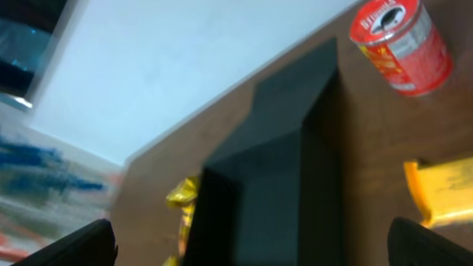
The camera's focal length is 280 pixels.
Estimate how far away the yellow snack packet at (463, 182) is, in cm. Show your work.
True span: about 5.0 cm
Endpoints: (460, 160), (470, 221)
Apparent span = sqrt((470 - 460)^2 + (221 - 160)^2) = 62 px
Depth = focal length * true span / apparent span = 280 * 5.0 / 62 = 22.6 cm
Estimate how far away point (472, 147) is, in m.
0.258
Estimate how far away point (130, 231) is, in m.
0.708
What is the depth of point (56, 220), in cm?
101.2
